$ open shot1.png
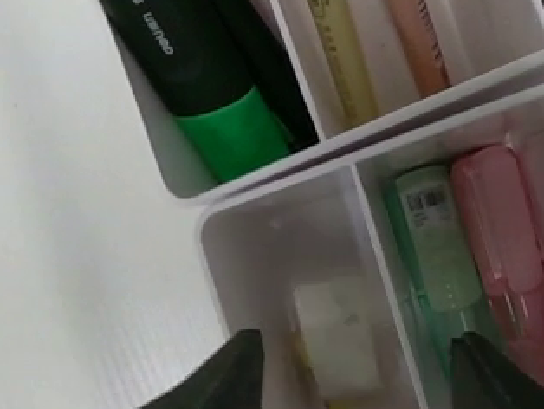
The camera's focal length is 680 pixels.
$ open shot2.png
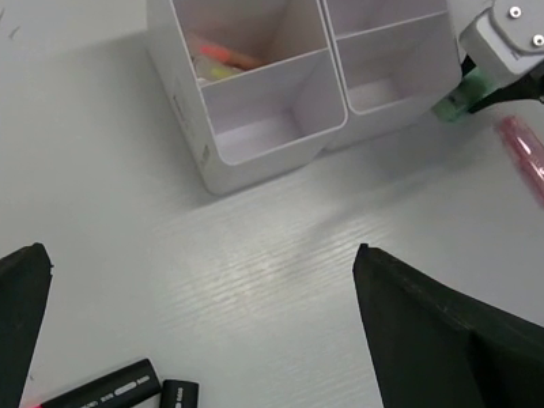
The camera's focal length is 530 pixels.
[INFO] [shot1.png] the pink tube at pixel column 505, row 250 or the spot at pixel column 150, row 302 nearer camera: the pink tube at pixel column 505, row 250
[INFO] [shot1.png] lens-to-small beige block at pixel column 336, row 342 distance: 24.6cm
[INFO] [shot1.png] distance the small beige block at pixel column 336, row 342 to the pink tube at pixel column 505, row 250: 7.0cm
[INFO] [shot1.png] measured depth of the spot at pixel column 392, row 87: 22.1cm
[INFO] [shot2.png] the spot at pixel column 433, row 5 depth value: 39.2cm
